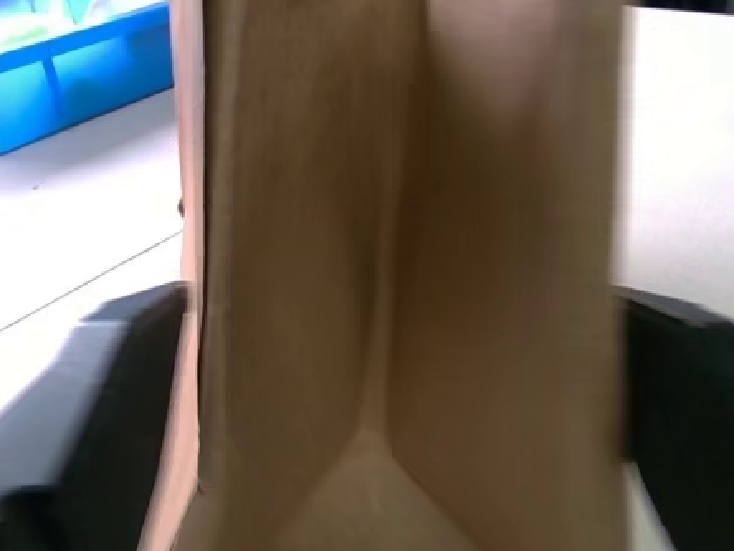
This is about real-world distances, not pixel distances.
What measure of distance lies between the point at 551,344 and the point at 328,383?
0.129 ft

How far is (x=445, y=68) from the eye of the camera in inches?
3.57

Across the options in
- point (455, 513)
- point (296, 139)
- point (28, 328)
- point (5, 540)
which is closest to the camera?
point (5, 540)

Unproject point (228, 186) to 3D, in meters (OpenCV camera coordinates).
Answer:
(-0.018, -0.011, 0.082)

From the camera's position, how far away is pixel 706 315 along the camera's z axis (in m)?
0.080

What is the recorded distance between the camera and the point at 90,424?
0.066m

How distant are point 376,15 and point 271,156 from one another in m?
0.024

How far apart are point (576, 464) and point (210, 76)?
69 mm

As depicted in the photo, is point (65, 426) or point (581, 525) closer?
point (65, 426)

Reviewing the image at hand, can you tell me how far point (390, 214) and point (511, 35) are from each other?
35 mm

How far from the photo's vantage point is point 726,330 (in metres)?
0.077

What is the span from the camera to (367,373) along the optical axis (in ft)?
0.384

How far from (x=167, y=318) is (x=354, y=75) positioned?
0.139 feet

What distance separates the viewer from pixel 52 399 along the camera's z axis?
0.216ft

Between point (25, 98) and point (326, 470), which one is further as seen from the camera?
point (25, 98)

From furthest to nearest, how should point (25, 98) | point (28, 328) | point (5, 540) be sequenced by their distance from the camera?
point (25, 98) > point (28, 328) > point (5, 540)

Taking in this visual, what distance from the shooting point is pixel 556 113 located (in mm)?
81

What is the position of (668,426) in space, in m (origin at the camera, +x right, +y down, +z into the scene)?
(0.036, 0.018, 0.081)

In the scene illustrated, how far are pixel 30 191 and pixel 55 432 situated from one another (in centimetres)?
32.2

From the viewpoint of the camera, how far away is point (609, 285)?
8.5 cm

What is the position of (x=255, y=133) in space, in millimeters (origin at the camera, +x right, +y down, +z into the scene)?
(-14, -18, 81)

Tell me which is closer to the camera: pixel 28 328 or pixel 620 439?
pixel 620 439

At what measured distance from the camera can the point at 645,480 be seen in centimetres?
8.4
